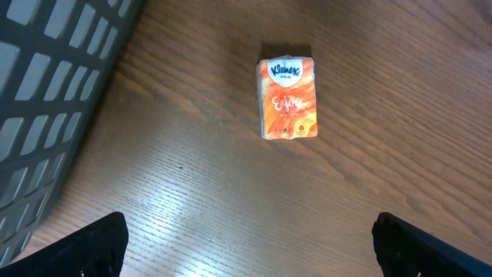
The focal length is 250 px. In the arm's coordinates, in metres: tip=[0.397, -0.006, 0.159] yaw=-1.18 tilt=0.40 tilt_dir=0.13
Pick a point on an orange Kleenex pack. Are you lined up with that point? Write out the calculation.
Orange Kleenex pack: pixel (286, 72)
Spot straight below the gripper: (229, 160)
Offset right in the image ≈ 0.052 m
Offset up in the image ≈ 0.086 m
Image right, in the arm's axes = (cos(yaw), sin(yaw)) = (cos(-1.18), sin(-1.18)) = (0.381, -0.925)
Image up, in the arm's axes = (-sin(yaw), cos(yaw)) = (0.925, 0.381)
Move = offset right × image right + offset up × image up = 0.052 × (0.381, -0.925) + 0.086 × (0.925, 0.381) = (0.099, -0.015) m
Target = tip + move = (0.397, -0.006) + (0.099, -0.015) = (0.496, -0.021) m
Length of the move = √(0.099² + (-0.015)²) = 0.100 m
Lined up (within 0.02 m)? 0.100 ≥ 0.02, so no
